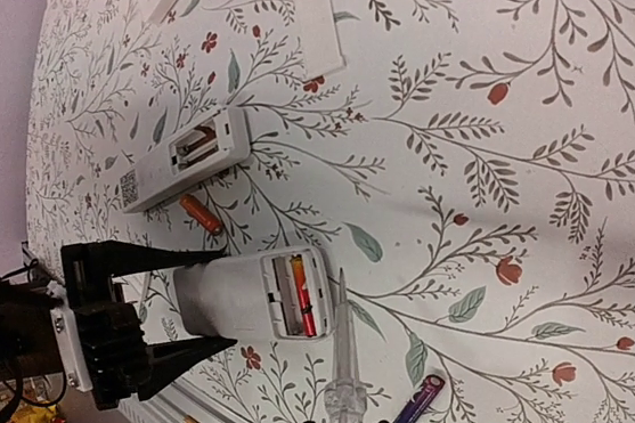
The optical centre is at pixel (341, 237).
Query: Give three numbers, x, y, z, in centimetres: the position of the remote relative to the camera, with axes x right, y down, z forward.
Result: -6.8, 3.8, 23.3
